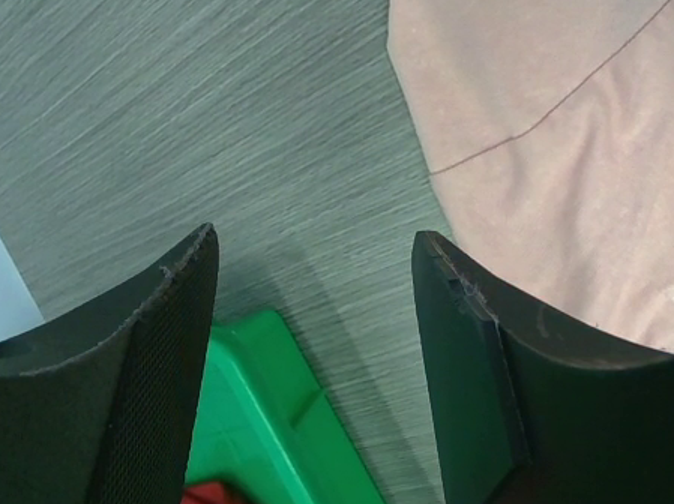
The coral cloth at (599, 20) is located 14.8 cm from the end effector's fingertips.
